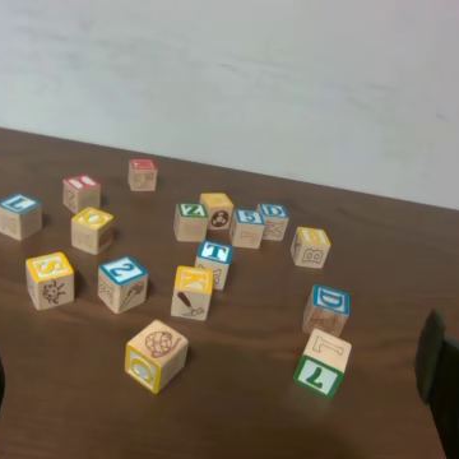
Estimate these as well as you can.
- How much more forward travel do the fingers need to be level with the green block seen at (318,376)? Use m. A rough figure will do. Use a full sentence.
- In the gripper's forward direction, the gap from the tips to the green block seen at (318,376) measures 0.15 m.
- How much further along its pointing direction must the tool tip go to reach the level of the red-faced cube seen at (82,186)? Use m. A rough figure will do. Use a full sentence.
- Moving straight along its axis, the tool tip reaches the level of the red-faced cube seen at (82,186) after 0.34 m.
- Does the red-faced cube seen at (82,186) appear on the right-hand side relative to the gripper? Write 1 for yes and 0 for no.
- 0
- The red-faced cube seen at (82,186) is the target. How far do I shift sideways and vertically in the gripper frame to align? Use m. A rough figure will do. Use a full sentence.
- The sideways and vertical offset from the gripper's axis to the red-faced cube seen at (82,186) is 0.13 m left and 0.07 m down.
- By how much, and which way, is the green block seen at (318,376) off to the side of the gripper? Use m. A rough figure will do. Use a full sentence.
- The lateral move that lines the hand up with the green block seen at (318,376) is 0.08 m right.
